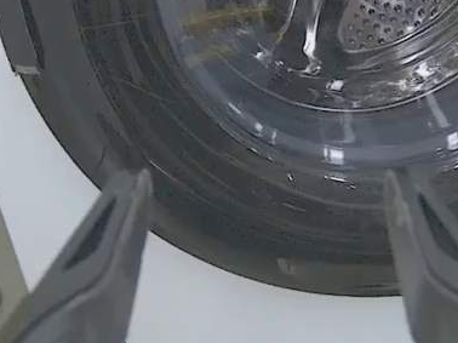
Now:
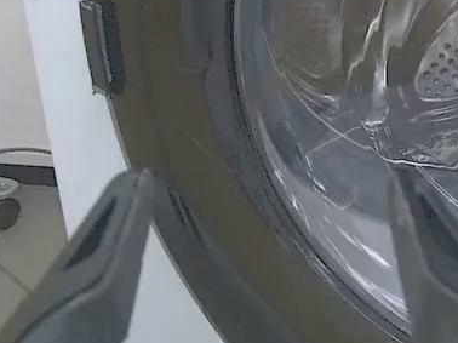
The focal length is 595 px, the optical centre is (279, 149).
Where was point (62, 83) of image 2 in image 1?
out of view
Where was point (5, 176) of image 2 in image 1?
out of view
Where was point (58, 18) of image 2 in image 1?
out of view
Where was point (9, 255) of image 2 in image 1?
out of view
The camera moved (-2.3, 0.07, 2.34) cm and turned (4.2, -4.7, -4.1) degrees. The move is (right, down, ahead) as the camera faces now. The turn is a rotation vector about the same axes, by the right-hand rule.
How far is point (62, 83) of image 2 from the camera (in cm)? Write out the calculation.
In image 1: out of view, so can't triangulate
Depth ≈ 41.5 cm
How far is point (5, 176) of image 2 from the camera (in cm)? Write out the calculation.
In image 1: out of view, so can't triangulate
Depth ≈ 109.8 cm
